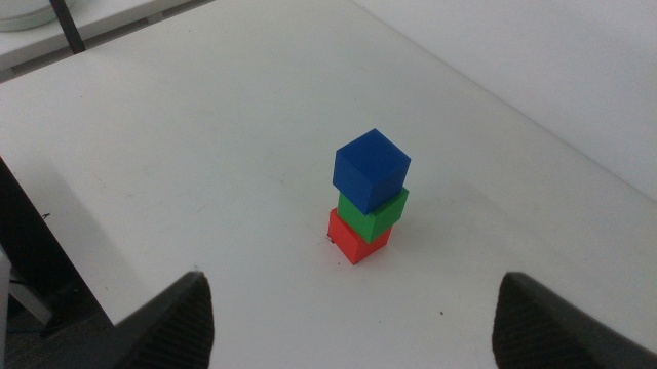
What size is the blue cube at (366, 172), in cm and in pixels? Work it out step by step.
Real span ~ 6.7 cm
Endpoints: (344, 195), (393, 145)
Span in pixels = sqrt((393 - 344)**2 + (195 - 145)**2) = 70 px
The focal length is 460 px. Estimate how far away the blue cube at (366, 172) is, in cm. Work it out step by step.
Distance = focal length * real span / span in pixels = 460 * 6.7 / 70 = 44.0 cm
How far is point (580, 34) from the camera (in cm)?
58.3
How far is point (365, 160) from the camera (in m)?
0.427
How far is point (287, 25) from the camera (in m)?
0.798
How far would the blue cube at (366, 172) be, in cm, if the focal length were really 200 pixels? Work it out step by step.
Distance = focal length * real span / span in pixels = 200 * 6.7 / 70 = 19.1 cm
